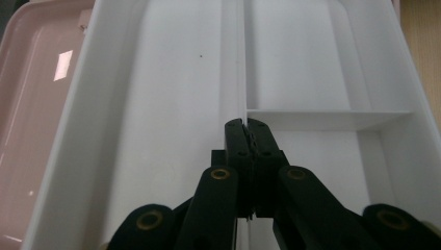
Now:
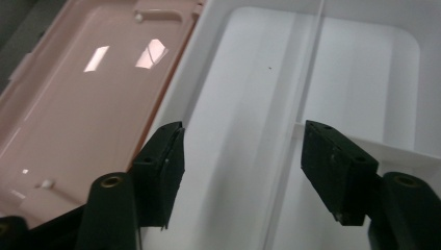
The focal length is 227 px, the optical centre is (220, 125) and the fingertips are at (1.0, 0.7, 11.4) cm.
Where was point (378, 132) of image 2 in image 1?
[343, 100]
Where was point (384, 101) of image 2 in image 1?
[337, 67]
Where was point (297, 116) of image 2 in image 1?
[248, 102]
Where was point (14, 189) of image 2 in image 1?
[8, 235]
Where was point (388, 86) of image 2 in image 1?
[337, 52]
